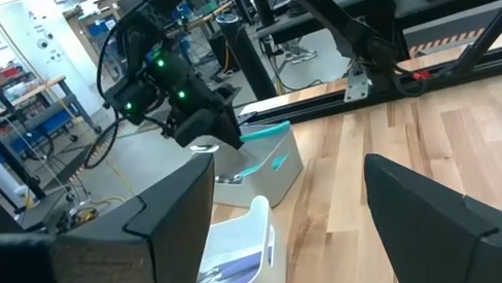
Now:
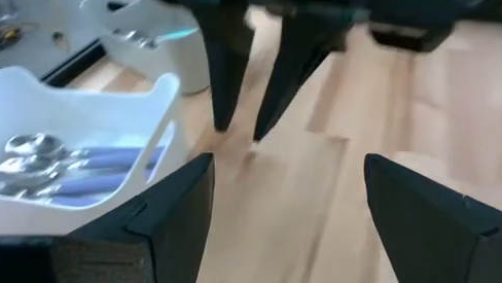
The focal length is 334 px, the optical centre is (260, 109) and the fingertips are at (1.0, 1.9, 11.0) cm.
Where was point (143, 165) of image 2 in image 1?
[266, 261]
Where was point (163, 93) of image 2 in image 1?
[259, 209]
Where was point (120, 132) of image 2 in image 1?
[236, 248]
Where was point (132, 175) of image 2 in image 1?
[261, 269]
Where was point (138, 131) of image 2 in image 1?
[248, 242]
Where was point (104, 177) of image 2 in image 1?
[237, 281]
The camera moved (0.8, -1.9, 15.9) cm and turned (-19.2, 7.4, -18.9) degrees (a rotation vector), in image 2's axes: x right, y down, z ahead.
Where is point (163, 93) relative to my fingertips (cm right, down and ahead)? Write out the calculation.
In image 1: (259, 209)
Lens distortion: small
With the camera's turn undone = (259, 209) rotated by (19.2, -7.4, 18.9) degrees = (203, 84)
Parallax in x = 203 - 163 = 40 px
Pixels from centre = 203 - 260 = -57 px
Depth = (focal length * move right - pixels from centre * move ahead) / parallax = (334 * 0.8 - (-57) * 15.9) / 40 = (267.2 - (-906.3)) / 40 = 1173.5 / 40 = 29.3 cm
Right of the camera = (x - centre x) * depth / focal length = (163 - 260) * 29.3 / 334 = -8.5 cm
Down from the camera = (y - centre y) * depth / focal length = (93 - 109) * 29.3 / 334 = -1.4 cm
Offset = (right, down, depth) - fingertips = (-8.5, -1.4, 29.3) - (1.0, 1.9, 11.0) = (-9.5, -3.3, 18.3) cm
If I closed now, would that point be between the fingertips? no
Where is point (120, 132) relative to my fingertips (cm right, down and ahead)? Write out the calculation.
In image 1: (236, 248)
Lens distortion: small
With the camera's turn undone = (236, 248) rotated by (19.2, -7.4, 18.9) degrees = (171, 111)
Parallax in x = 171 - 120 = 51 px
Pixels from centre = 171 - 260 = -89 px
Depth = (focal length * move right - pixels from centre * move ahead) / parallax = (334 * 0.8 - (-89) * 15.9) / 51 = (267.2 - (-1415.1)) / 51 = 1682.3 / 51 = 33.0 cm
Right of the camera = (x - centre x) * depth / focal length = (120 - 260) * 33.0 / 334 = -13.8 cm
Down from the camera = (y - centre y) * depth / focal length = (132 - 109) * 33.0 / 334 = 2.3 cm
Offset = (right, down, depth) - fingertips = (-13.8, 2.3, 33.0) - (1.0, 1.9, 11.0) = (-14.8, 0.4, 22.0) cm
If I closed now, would that point be between the fingertips? no
